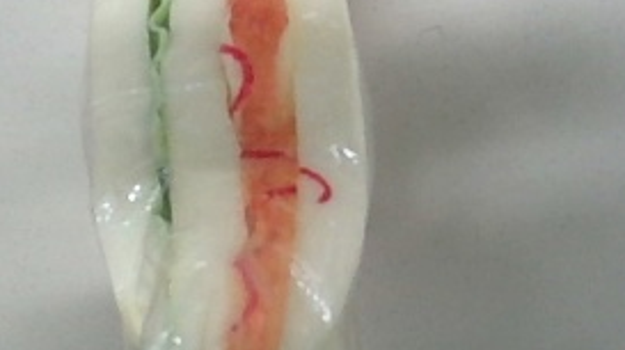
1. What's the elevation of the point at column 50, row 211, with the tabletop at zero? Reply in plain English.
Its height is 0.0 cm.
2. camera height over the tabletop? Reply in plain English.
The camera is at 24.5 cm.
